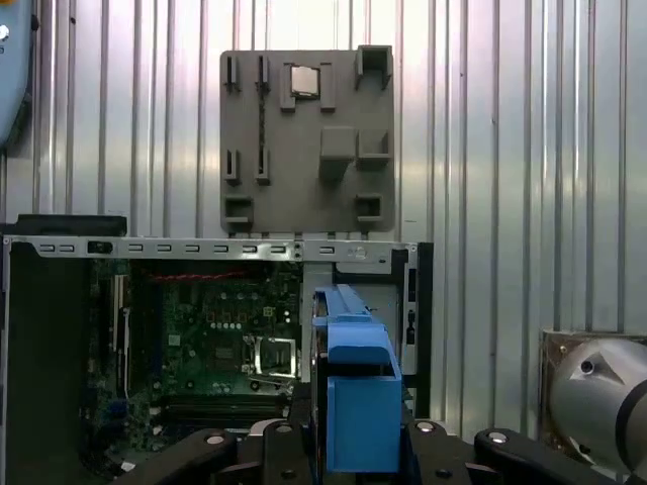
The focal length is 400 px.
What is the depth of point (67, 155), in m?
0.48
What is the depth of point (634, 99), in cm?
49.2
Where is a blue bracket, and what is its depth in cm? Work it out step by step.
Pixel: (365, 396)
Edges: (328, 382), (400, 375)
Apparent size = sqrt((400 - 328)**2 + (382 - 375)**2) = 72 px
Real size ~ 2.1 cm
Depth = focal length * real size / apparent size = 400 * 2.1 / 72 = 11.7 cm
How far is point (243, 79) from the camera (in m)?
0.48
